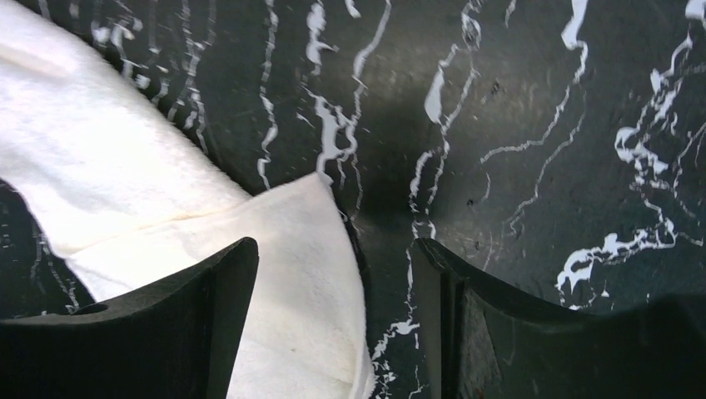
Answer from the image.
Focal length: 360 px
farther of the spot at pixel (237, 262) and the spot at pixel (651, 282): spot at pixel (651, 282)
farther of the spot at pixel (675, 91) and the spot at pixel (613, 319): spot at pixel (675, 91)
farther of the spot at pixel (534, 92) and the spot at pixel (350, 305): spot at pixel (350, 305)
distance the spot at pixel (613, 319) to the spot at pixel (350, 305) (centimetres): 19.1
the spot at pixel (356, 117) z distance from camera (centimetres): 19.9
